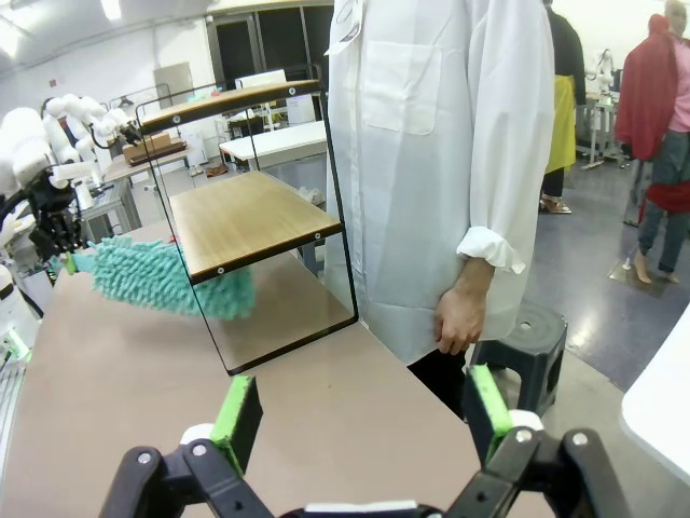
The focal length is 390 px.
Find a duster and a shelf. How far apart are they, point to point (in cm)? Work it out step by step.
Duster: at (152, 275), depth ≈ 52.7 cm
Shelf: at (243, 216), depth ≈ 58.2 cm
Difference in the image plane ≈ 15.6 cm
Depth difference = 58.2 - 52.7 = 5.5 cm
Straight-line distance = sqrt(difference in the image plane^2 + depth difference^2) = sqrt(15.6^2 + 5.5^2) = 16.5 cm
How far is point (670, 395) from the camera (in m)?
0.34
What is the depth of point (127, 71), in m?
4.67
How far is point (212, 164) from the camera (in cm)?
542.1
